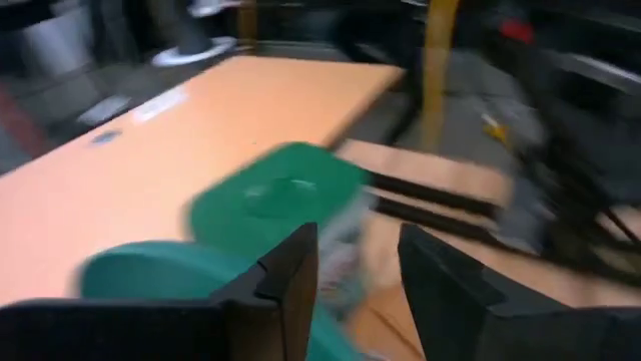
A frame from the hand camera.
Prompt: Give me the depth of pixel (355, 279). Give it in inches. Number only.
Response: 14.0

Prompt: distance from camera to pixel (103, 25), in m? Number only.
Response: 2.790

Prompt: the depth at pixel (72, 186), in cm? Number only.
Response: 70.2

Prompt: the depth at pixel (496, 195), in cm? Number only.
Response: 51.4

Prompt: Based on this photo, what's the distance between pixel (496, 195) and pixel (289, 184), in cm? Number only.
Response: 37.3

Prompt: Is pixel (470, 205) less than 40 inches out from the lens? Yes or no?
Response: Yes.

